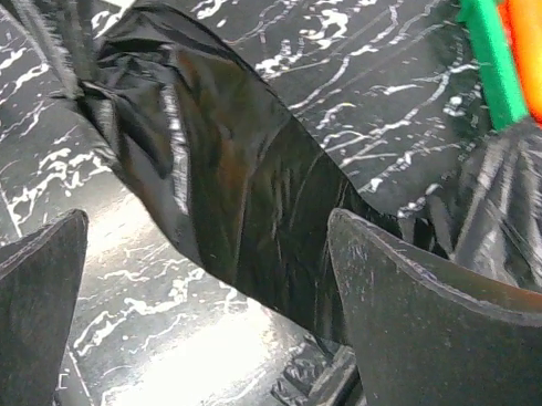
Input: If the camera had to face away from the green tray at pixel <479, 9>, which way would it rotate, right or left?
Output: left
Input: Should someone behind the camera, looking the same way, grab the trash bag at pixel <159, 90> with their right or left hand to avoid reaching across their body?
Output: left
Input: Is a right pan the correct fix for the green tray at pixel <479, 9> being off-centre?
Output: yes
